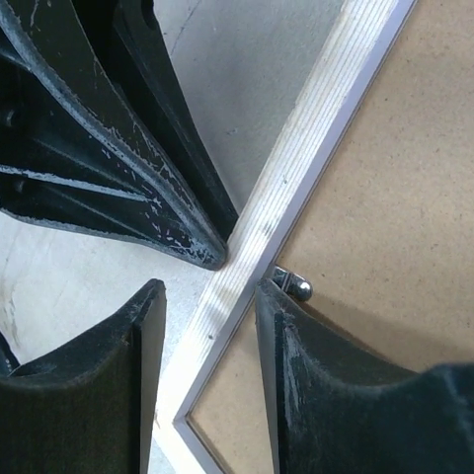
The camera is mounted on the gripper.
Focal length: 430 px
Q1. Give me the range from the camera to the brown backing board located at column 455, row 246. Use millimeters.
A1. 115

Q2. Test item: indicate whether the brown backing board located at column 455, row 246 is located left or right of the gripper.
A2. right

